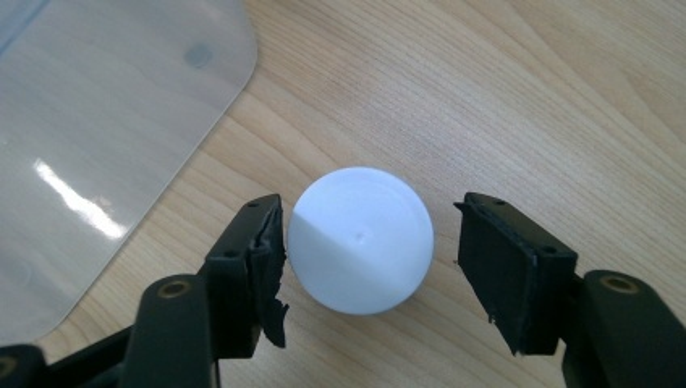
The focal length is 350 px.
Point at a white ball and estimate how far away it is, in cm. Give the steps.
Pixel: (361, 230)
Edges: (360, 167), (360, 314)
Apparent size = 314 - 167 = 147 px
Real size: about 4.0 cm
Depth = focal length * real size / apparent size = 350 * 4.0 / 147 = 9.5 cm
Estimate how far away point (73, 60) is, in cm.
16.1
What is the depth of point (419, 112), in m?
0.157
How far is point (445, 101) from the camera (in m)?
0.157
